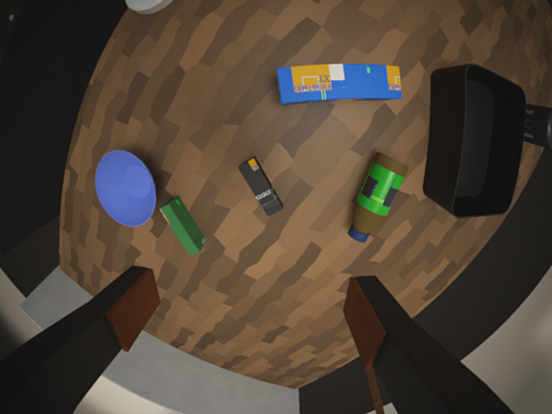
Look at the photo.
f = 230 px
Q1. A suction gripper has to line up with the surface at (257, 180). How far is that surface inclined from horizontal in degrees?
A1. Roughly 0°.

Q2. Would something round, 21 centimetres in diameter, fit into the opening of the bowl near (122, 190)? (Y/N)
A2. N.

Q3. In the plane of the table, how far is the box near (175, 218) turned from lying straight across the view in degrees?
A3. Roughly 65°.

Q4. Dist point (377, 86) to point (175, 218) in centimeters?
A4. Roughly 30 centimetres.

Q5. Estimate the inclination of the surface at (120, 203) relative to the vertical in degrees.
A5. Roughly 41°.

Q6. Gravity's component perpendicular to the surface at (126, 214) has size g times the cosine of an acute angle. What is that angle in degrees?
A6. Roughly 54°.

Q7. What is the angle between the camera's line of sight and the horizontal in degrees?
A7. Roughly 67°.

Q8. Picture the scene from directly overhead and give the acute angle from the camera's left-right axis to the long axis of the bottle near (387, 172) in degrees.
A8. Roughly 72°.

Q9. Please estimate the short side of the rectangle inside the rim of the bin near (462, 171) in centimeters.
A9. Roughly 15 centimetres.

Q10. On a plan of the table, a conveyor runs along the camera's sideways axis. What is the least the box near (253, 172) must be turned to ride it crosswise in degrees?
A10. Roughly 31°.

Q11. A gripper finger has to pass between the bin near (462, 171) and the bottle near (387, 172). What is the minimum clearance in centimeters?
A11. Roughly 5 centimetres.

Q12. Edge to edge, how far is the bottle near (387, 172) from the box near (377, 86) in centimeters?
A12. Roughly 7 centimetres.

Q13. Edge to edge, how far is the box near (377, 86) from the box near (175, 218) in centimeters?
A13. Roughly 19 centimetres.

